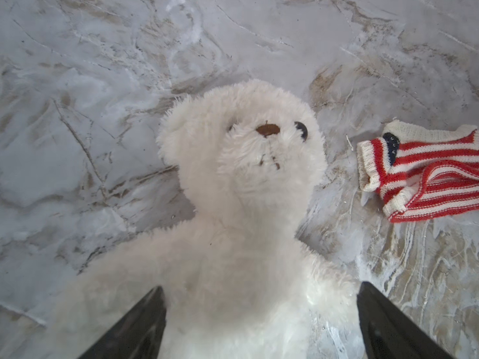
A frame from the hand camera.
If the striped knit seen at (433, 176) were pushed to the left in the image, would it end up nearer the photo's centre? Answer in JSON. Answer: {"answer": "yes"}
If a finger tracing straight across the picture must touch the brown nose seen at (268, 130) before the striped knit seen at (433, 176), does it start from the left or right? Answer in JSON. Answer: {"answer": "left"}
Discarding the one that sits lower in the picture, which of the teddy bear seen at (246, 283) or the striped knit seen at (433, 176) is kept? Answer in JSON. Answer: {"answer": "the striped knit"}
